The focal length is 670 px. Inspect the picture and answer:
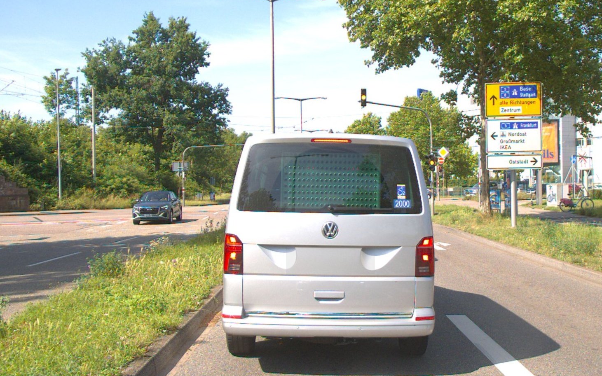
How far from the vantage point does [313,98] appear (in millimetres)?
67772

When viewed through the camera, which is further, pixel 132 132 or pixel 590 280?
pixel 132 132

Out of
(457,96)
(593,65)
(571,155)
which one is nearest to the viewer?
(593,65)

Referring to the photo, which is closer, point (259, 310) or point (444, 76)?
point (259, 310)

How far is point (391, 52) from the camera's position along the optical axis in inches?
957

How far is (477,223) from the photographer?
81.1 ft

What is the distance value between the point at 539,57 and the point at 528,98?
3.00 metres

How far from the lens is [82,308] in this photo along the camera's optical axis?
7.39m

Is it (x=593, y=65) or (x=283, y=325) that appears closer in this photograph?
(x=283, y=325)

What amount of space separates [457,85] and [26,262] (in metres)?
18.0

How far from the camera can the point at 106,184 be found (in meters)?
57.1

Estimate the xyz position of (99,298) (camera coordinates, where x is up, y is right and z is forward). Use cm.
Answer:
(-121, -231, 782)

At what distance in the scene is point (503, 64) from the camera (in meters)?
25.7

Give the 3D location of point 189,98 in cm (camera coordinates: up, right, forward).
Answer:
(977, -1271, 7704)

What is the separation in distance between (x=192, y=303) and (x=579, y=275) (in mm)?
7571

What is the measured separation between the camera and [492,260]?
14.5 meters

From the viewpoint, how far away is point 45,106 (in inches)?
2518

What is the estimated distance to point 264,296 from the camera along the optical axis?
537 cm

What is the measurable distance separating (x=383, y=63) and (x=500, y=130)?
5385 millimetres

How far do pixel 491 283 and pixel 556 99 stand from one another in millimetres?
17988

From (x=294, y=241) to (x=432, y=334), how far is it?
1.31 meters

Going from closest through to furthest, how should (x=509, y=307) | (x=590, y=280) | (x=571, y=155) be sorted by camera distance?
(x=509, y=307), (x=590, y=280), (x=571, y=155)

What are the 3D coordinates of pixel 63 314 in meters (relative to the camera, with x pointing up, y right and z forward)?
(-1.25, -2.46, 7.07)
